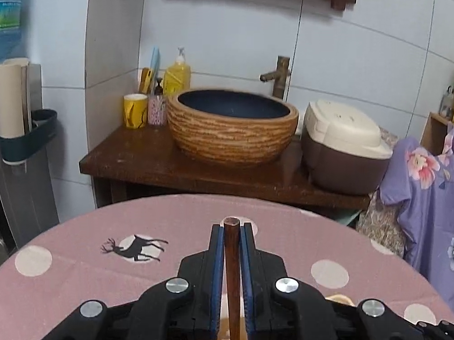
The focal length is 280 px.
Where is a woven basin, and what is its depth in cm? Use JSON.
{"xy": [230, 127], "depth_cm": 64.4}
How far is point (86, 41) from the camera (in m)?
0.595
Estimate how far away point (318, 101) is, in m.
0.783
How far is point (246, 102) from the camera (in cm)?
93.5
